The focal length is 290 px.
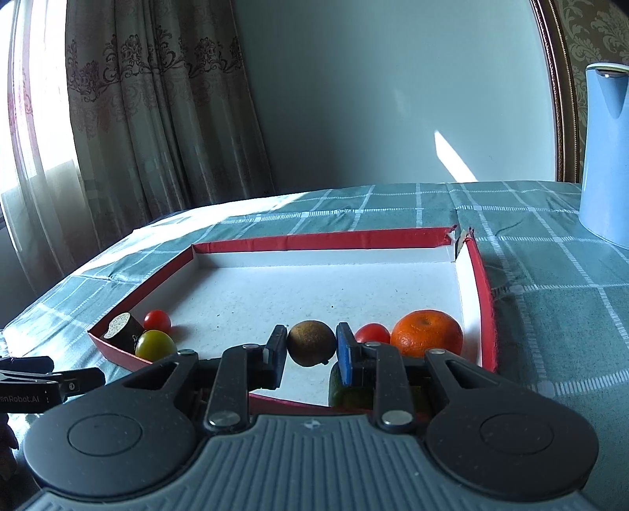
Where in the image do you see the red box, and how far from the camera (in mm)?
(481, 291), 174 mm

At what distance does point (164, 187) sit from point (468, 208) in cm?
91.8

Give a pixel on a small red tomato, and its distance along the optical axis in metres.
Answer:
(157,319), 0.235 metres

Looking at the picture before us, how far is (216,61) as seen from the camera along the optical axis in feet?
3.293

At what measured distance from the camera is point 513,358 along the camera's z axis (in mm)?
147

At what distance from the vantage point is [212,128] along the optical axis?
1097 millimetres

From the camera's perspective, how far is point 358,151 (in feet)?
3.472

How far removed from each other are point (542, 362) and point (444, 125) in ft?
3.008

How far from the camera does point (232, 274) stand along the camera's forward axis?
1.068ft

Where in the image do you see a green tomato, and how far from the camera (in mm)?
(155, 345), 190 mm

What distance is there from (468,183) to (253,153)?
1.031 metres

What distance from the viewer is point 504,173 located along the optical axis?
0.777m

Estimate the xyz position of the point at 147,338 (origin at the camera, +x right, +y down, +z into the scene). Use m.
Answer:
(-0.123, 0.056, 0.191)

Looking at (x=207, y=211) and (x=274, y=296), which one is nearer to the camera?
(x=274, y=296)

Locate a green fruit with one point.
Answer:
(337, 386)

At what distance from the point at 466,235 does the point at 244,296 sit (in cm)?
21.6

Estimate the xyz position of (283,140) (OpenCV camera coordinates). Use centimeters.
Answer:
(-12.6, -54.2, 121.6)

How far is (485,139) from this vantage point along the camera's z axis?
76.7 cm

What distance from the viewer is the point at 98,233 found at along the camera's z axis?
756 millimetres

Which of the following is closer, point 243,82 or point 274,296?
point 274,296

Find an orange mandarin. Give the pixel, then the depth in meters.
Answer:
[428, 332], 0.149 meters

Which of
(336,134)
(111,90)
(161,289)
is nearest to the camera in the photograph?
(161,289)

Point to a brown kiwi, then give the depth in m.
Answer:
(311, 343), 0.122 m
